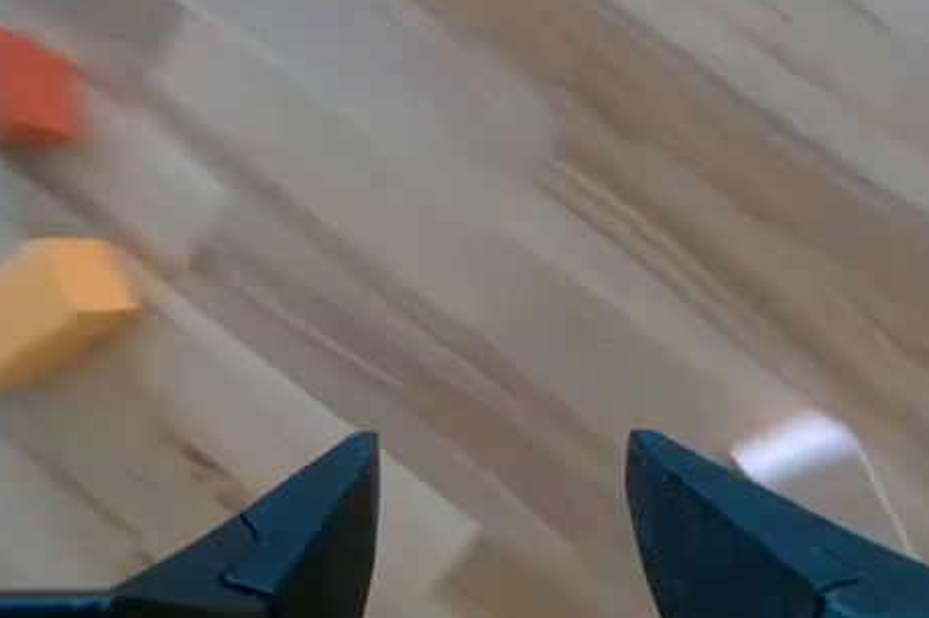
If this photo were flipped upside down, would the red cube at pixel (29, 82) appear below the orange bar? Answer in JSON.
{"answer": "yes"}
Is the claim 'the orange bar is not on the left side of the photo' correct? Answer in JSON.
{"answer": "no"}
